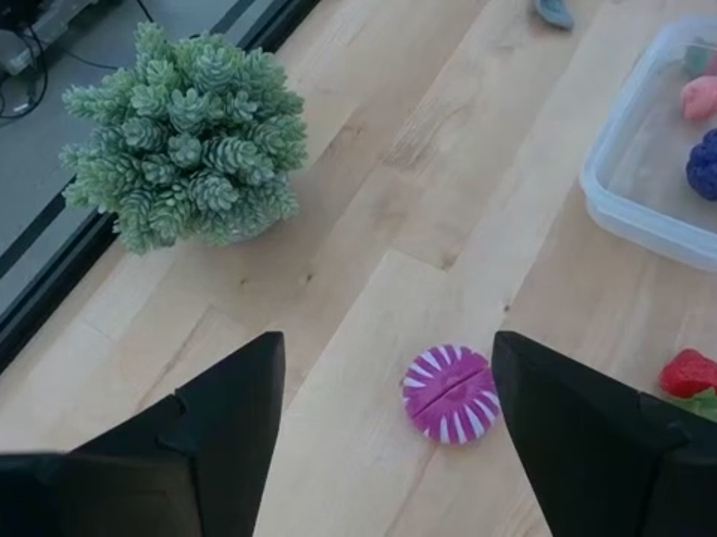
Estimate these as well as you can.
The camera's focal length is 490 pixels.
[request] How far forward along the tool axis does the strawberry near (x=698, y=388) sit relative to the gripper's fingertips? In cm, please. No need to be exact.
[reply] 12 cm ahead.
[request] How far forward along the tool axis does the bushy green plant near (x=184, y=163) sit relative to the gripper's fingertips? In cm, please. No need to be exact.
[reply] 17 cm ahead.
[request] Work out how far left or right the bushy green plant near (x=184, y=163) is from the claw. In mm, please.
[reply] Approximately 100 mm left.
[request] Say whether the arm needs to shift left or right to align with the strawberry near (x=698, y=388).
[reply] Right, judging by the image.
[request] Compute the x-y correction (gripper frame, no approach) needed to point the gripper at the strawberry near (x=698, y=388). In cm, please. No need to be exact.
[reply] It's 17 cm right and 9 cm down in the gripper's frame.
